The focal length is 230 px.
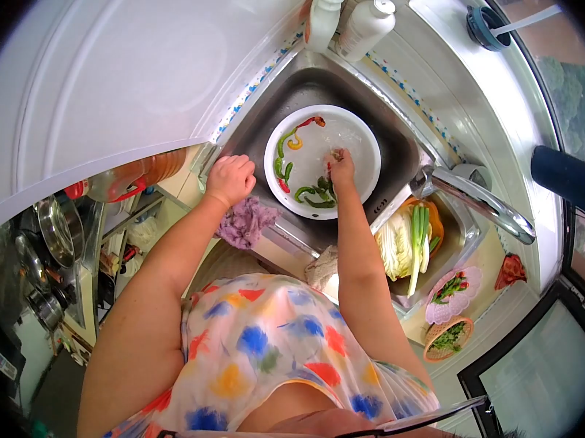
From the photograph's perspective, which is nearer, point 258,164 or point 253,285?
point 253,285

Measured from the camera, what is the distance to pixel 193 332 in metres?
0.225

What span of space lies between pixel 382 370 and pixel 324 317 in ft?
0.379

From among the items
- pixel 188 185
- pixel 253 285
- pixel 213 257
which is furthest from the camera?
pixel 213 257

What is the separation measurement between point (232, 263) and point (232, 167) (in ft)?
1.042

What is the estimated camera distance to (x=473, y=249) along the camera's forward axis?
1.842 feet

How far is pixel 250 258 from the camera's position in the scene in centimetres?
68.5

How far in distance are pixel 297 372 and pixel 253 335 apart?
6.5 cm

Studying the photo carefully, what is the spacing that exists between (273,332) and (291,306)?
53 mm

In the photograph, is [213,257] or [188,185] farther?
[213,257]

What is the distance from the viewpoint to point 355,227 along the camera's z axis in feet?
1.533

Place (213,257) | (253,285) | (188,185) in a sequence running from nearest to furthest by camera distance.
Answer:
(253,285) < (188,185) < (213,257)

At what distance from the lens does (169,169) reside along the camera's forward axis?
0.388m

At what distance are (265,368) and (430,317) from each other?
0.652 m

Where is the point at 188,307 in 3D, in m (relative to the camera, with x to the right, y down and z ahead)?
(-0.157, 0.133, 0.294)

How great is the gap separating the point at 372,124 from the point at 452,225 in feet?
1.580

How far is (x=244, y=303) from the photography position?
0.965 feet

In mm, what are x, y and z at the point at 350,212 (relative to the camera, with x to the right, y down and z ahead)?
(130, -15, 490)

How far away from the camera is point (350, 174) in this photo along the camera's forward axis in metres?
0.537

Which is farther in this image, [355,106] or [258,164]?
[258,164]

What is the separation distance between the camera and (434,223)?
0.626 metres

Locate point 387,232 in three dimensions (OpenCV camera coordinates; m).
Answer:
(0.277, 0.040, 0.614)

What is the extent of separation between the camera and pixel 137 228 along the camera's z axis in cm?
114.6
